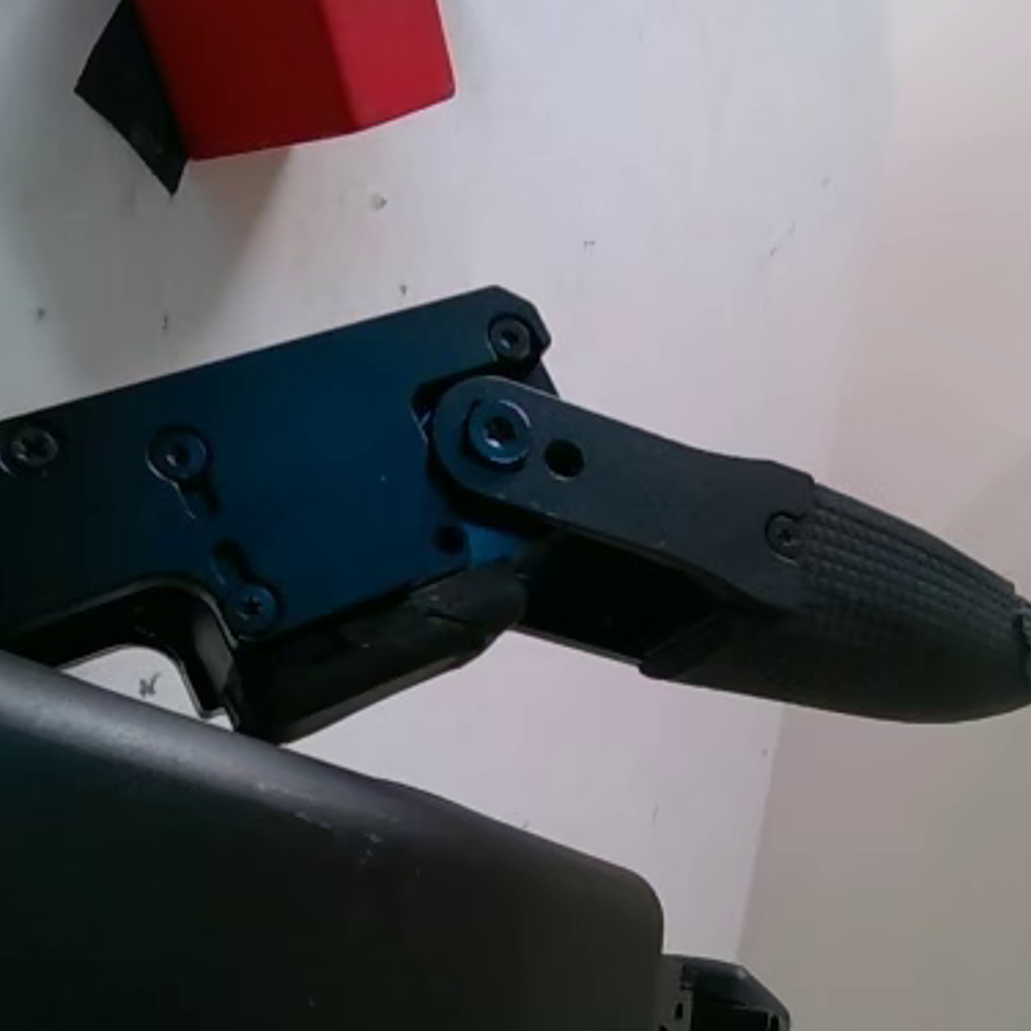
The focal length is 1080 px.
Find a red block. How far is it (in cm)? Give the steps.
Pixel: (281, 50)
Edge pixels: (157, 59), (438, 12)
Apparent size = sqrt((438 - 157)**2 + (59 - 12)**2) = 285 px
Physical size ~ 6.1 cm
Depth = focal length * physical size / apparent size = 1080 * 6.1 / 285 = 23.1 cm
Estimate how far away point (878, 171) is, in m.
0.820
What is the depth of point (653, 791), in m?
0.509
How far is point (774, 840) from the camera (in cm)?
70.3
